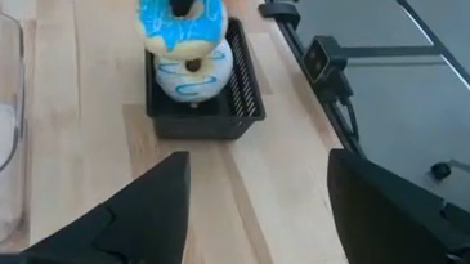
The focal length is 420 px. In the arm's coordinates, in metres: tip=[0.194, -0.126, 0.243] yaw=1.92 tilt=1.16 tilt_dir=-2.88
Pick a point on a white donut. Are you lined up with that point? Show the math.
White donut: at (191, 86)
Going straight down, the gripper lands: below the picture
Error right in the picture ≈ -0.006 m
Error up in the picture ≈ 0.236 m
Picture right, in the arm's axes = (cos(yaw), sin(yaw)) = (cos(1.92), sin(1.92)) = (-0.342, 0.940)
Picture up, in the arm's axes = (-sin(yaw), cos(yaw)) = (-0.940, -0.342)
Move = error right × picture right + error up × picture up = -0.006 × (-0.342, 0.940) + 0.236 × (-0.940, -0.342) = (-0.220, -0.086) m
Target = tip + move = (0.194, -0.126) + (-0.220, -0.086) = (-0.026, -0.212) m
Length of the move = √((-0.220)² + (-0.086)²) = 0.236 m
Lined up (within 0.02 m)? 0.236 ≥ 0.02, so no
